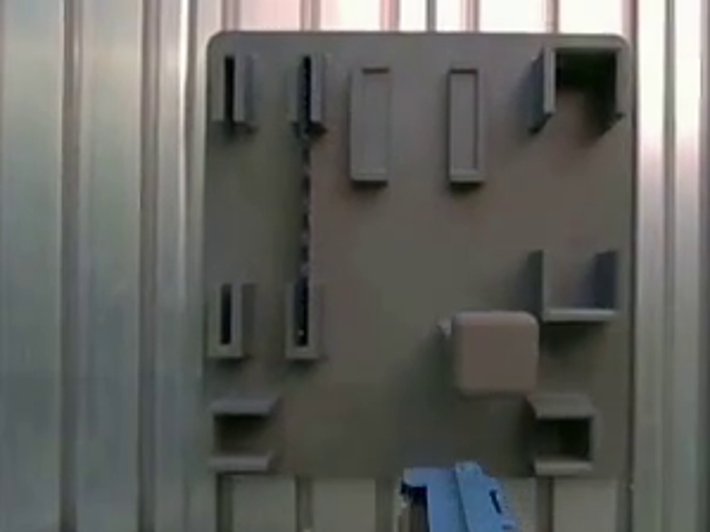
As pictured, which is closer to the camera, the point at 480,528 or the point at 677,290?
the point at 480,528

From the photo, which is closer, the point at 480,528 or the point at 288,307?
the point at 480,528

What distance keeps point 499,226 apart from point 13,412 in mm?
258

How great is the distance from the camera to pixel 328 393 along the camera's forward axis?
0.457 m

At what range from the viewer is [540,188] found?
0.453 meters

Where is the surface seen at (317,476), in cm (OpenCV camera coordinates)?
(-1.8, 10.3, 45.8)

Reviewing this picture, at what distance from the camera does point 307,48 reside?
0.463 metres

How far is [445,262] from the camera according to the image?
0.453m

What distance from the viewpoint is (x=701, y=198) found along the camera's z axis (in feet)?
1.497

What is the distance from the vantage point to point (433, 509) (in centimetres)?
21.5

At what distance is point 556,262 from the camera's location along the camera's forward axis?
0.450 meters

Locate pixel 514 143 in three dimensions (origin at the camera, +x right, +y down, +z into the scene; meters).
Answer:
(0.077, -0.059, 0.453)

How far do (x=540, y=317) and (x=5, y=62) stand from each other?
0.962 ft

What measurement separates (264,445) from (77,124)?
0.187 meters

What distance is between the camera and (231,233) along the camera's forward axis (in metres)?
0.463

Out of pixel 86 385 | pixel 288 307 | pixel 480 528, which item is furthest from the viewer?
pixel 86 385

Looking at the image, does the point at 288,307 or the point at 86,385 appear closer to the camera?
the point at 288,307

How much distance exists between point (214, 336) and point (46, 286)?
3.86 inches

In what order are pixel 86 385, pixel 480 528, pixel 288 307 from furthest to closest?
pixel 86 385 → pixel 288 307 → pixel 480 528

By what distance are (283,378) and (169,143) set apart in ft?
0.425

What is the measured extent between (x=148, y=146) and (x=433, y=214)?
0.482 feet

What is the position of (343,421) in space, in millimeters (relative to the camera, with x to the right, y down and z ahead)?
(-5, 76, 457)

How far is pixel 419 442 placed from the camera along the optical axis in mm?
455
